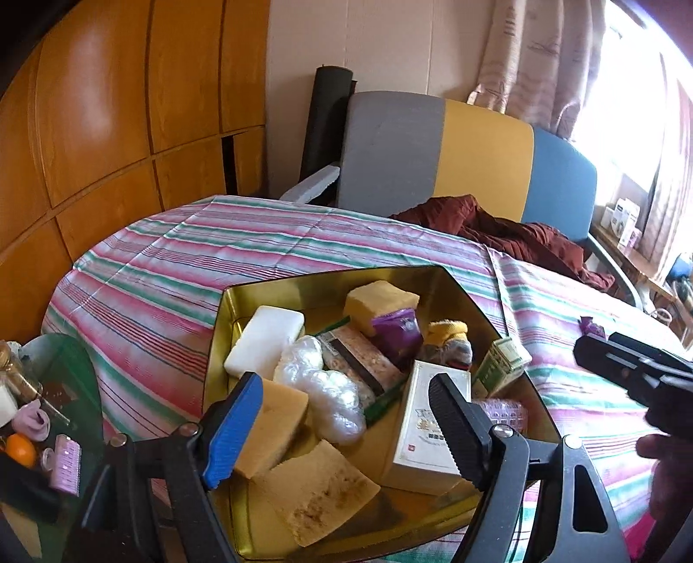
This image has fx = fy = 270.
how much farther the spot at pixel (125, 222) is than the spot at pixel (459, 435) - 49.2 cm
the spot at pixel (510, 107) camera depth - 76.8 cm
camera range to the spot at pixel (510, 289) - 40.5 cm
